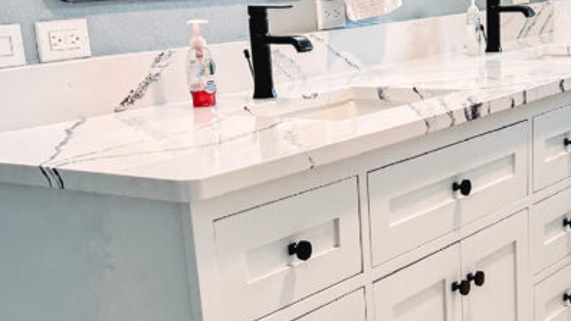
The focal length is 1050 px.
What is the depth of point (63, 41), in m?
1.896
